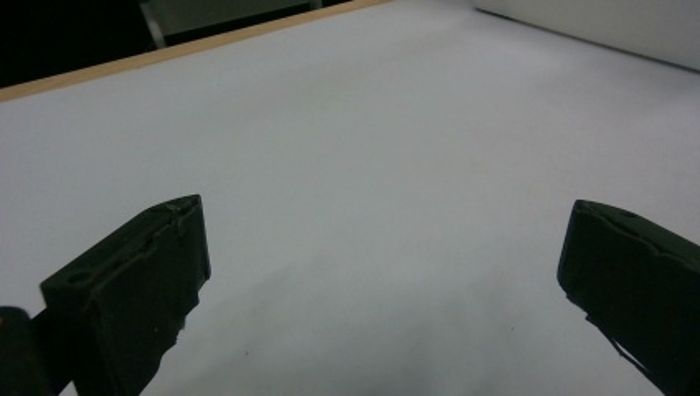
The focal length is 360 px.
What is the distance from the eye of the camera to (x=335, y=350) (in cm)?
14.4

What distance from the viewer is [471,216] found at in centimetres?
19.4

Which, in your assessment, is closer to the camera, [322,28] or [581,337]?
[581,337]

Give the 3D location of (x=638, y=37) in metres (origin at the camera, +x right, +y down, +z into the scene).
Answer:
(0.260, -0.146, 0.321)

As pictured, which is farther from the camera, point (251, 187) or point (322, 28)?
point (322, 28)

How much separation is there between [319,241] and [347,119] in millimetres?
118

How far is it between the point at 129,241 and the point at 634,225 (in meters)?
0.100

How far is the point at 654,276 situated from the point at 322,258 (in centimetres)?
13.3

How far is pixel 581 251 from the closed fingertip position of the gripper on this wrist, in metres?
0.054

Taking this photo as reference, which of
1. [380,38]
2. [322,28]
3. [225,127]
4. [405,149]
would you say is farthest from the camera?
[322,28]

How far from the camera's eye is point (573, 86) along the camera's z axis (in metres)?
0.296

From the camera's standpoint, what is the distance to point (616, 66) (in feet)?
1.049

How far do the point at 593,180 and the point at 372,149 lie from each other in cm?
13.5

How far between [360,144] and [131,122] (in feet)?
0.598

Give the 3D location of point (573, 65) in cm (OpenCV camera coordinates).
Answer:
(20.4, -12.2, 32.4)

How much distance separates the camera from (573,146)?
23.7cm

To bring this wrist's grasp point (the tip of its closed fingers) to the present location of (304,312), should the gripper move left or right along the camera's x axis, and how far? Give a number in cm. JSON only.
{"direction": "left", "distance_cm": 3.0}

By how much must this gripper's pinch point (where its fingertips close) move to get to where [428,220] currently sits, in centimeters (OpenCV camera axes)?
(3.3, 0.4, 8.0)

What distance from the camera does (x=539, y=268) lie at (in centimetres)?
16.9

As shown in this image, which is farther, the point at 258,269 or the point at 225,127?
the point at 225,127

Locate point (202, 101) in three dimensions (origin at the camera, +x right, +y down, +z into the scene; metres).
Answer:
(-0.124, -0.081, 0.299)

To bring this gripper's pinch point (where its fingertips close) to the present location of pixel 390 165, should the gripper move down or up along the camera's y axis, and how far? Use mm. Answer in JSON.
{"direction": "up", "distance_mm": 28}

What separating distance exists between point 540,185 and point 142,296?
210mm

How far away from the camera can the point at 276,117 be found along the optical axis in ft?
0.904

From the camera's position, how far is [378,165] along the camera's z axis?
0.229m

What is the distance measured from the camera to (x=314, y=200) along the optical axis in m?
0.208

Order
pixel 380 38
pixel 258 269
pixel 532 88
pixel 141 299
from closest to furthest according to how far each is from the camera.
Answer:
pixel 141 299 < pixel 258 269 < pixel 532 88 < pixel 380 38
